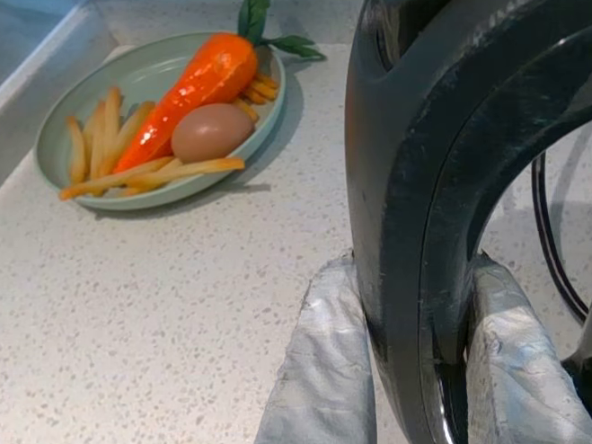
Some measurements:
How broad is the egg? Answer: roughly 37 mm
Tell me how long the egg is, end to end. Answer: Probably 56 mm.
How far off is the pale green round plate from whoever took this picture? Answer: The pale green round plate sits about 496 mm away.
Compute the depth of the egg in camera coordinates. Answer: Looks like 397 mm.
